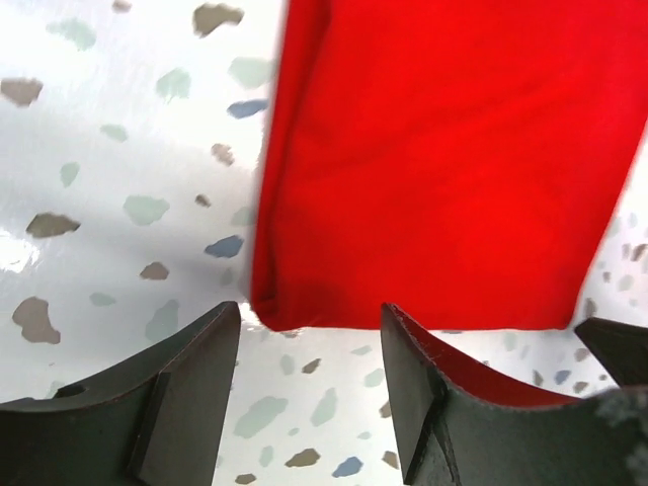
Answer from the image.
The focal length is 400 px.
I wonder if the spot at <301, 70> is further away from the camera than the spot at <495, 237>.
No.

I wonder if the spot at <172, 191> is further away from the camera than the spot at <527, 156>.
No.

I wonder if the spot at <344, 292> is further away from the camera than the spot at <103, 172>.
Yes.

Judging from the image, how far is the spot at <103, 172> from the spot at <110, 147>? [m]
Roughly 0.009 meters.

